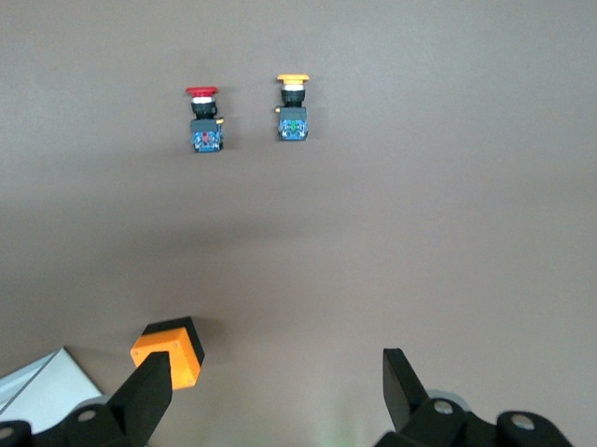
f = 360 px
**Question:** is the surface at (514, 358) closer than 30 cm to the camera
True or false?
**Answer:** False

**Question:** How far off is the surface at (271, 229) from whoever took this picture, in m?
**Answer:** Approximately 0.510 m.

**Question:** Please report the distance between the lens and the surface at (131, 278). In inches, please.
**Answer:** It's 20.8 in away.

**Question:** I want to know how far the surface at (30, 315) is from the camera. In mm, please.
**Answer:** It's 544 mm away.

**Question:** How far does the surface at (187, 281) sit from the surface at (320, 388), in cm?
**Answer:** 28.4 cm

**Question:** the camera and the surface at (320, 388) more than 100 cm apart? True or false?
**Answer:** False

